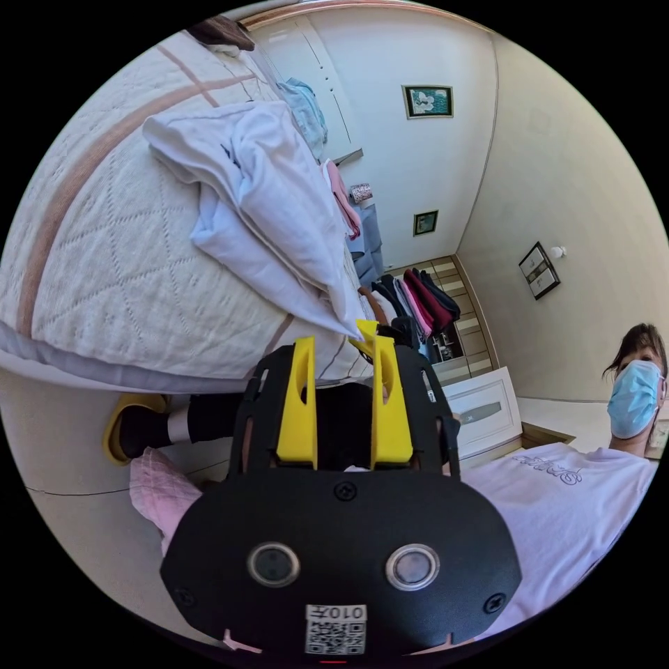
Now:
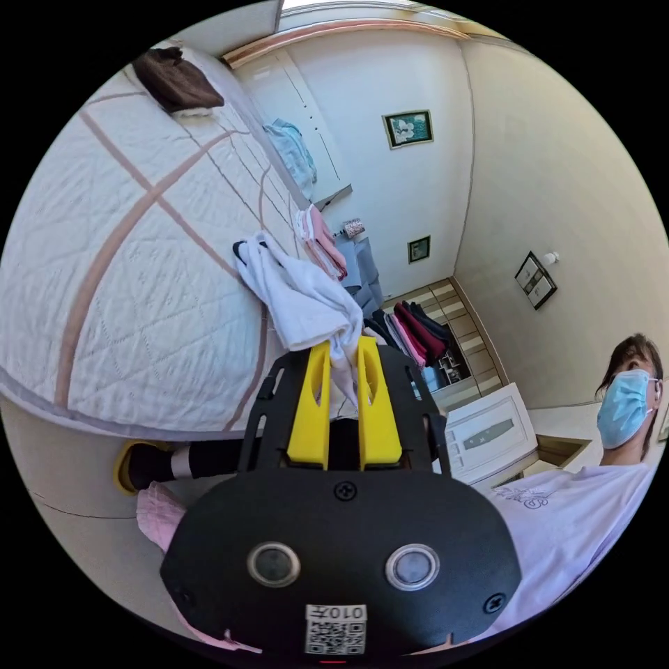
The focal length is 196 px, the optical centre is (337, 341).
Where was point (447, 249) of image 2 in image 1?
[454, 226]
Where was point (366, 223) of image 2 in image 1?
[374, 189]
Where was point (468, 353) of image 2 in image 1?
[463, 333]
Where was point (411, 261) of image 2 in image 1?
[416, 234]
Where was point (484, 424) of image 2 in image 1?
[473, 403]
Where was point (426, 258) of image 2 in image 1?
[431, 233]
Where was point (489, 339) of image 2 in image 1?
[485, 322]
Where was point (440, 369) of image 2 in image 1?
[433, 345]
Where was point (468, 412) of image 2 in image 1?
[457, 390]
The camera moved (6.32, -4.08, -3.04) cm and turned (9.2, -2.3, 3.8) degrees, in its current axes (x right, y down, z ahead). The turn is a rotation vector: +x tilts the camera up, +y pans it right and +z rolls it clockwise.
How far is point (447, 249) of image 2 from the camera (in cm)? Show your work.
Same point in image 1: (454, 226)
Lens distortion: too large to triangulate
Estimated depth ≈ 340.8 cm
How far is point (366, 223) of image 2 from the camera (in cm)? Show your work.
Same point in image 1: (374, 189)
Lens distortion: too large to triangulate
Estimated depth ≈ 262.1 cm
